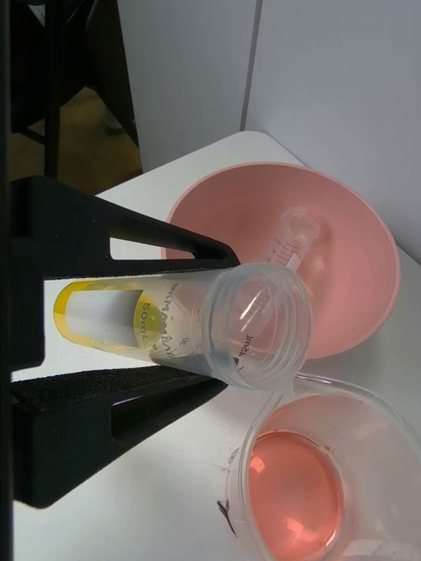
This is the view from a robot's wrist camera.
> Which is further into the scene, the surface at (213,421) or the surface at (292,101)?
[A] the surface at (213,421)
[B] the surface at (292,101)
B
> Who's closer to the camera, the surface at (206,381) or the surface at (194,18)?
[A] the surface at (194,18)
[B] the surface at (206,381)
B
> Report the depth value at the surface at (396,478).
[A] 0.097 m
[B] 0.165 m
B
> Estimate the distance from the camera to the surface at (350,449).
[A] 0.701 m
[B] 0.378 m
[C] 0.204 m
C
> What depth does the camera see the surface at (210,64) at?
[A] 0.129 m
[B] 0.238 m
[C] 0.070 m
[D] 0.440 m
D
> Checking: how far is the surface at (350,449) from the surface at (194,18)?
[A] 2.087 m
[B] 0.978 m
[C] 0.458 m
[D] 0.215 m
C
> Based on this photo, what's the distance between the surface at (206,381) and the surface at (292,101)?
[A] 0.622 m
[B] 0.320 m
B
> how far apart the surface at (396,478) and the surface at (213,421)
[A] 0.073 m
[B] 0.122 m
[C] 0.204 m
B
